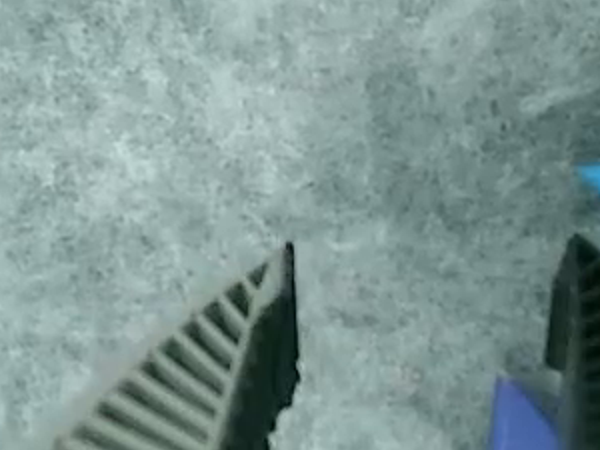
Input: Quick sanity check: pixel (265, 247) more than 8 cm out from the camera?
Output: Yes
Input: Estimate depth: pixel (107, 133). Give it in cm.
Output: About 16.6 cm
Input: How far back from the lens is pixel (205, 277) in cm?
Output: About 16.5 cm
